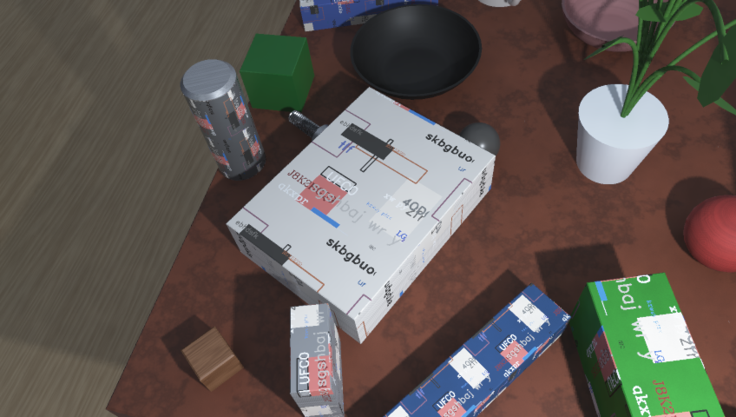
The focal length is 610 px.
Question: Tell me how far into the scene the cube at pixel (212, 359) sits, measured from the camera. (Unit: inches)
Answer: around 20.6 inches

Question: In this photo, does the spot at (731, 37) lie less than 27 inches from the point the shot was taken from?
Answer: yes

Question: Which is the more distant of the can at pixel (224, 118) and the spot at (167, 190)?
Answer: the spot at (167, 190)

Question: Give the depth of the box at pixel (364, 209) relative to the camera. (Unit: inches)
Answer: around 22.2 inches

